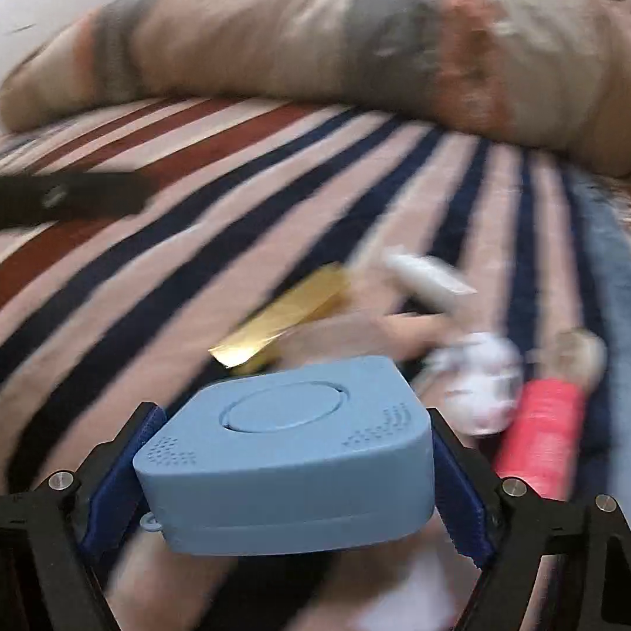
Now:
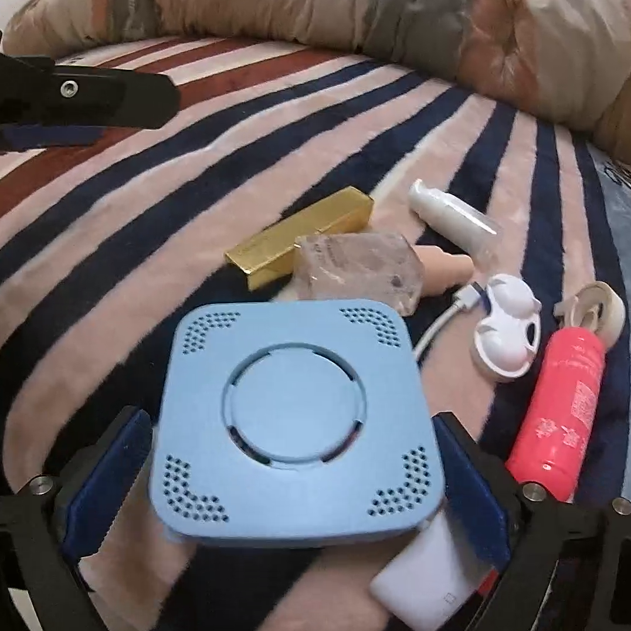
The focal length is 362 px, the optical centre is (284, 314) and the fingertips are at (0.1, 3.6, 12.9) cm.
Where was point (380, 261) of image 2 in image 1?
[357, 340]
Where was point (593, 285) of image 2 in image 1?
[566, 331]
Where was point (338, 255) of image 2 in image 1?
[317, 342]
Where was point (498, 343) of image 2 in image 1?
[474, 404]
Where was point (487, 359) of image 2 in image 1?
[462, 420]
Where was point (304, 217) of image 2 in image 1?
[285, 303]
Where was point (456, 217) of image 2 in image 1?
[431, 281]
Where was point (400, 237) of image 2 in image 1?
[377, 312]
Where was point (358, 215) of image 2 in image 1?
[337, 293]
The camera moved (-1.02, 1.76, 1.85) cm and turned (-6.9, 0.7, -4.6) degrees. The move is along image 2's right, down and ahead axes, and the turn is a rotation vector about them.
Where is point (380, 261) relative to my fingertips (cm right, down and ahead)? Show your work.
In image 1: (357, 340)
Lens distortion: small
Without the rotation = (357, 340) rotated by (6.9, -0.7, 4.6) degrees = (352, 302)
Disparity in y = 302 - 261 = 41 px
Pixels from centre = 302 - 314 = -12 px
Depth = (focal length * move down - pixels from centre * move ahead) / disparity = (362 * 1.76 - (-12) * 1.85) / 41 = (637.12 - (-22.2)) / 41 = 659.32 / 41 = 16.1 cm
Right of the camera = (x - centre x) * depth / focal length = (380 - 284) * 16.1 / 362 = 4.3 cm
Down from the camera = (y - centre y) * depth / focal length = (261 - 314) * 16.1 / 362 = -2.4 cm
Offset = (right, down, depth) - fingertips = (4.3, -2.4, 16.1) - (0.1, 3.6, 12.9) = (4.2, -6.0, 3.2) cm
Would the fingertips close on that exact spot? no
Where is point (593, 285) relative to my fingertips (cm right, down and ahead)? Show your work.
In image 1: (566, 331)
Lens distortion: too large to triangulate
Estimated depth ~ 13.9 cm
Right of the camera ~ 16.5 cm
Down from the camera ~ -1.5 cm
Offset = (right, down, depth) - fingertips = (16.5, -1.5, 13.9) - (0.1, 3.6, 12.9) = (16.4, -5.1, 1.0) cm
Would the fingertips close on that exact spot? no
